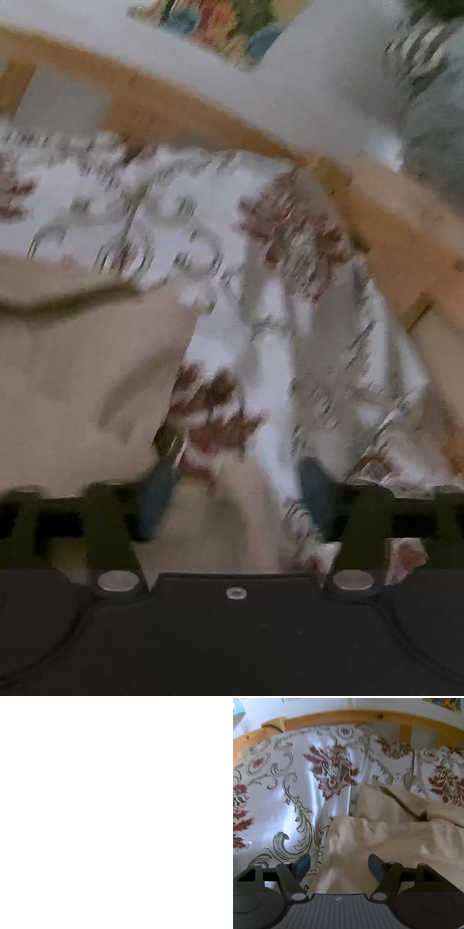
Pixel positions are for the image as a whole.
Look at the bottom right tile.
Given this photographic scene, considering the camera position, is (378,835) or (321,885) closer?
(321,885)

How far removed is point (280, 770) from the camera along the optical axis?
0.855 ft

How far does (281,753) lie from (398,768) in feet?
1.084

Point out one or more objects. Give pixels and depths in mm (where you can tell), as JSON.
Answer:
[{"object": "floral bedspread", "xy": [278, 790], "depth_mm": 237}, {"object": "large cream fleecy garment", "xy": [393, 828]}]

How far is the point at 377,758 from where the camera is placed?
1.338 feet

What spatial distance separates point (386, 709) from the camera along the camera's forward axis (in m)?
0.440

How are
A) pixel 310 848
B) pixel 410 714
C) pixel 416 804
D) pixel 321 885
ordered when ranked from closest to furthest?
pixel 321 885 → pixel 310 848 → pixel 416 804 → pixel 410 714

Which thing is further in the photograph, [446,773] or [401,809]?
[446,773]

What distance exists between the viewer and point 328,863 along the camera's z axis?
0.171m

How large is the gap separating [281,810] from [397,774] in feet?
1.051

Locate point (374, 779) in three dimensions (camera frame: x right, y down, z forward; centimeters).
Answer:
(6.8, -8.9, 34.6)

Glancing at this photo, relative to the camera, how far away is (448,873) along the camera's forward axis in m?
0.115

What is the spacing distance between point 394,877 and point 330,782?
0.255 meters

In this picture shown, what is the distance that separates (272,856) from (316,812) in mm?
110

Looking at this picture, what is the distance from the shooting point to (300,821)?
0.224 meters

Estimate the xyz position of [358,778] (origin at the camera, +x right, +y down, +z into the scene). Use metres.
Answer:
(0.026, -0.086, 0.335)

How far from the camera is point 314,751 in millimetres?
312

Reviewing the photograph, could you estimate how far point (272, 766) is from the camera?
261 millimetres
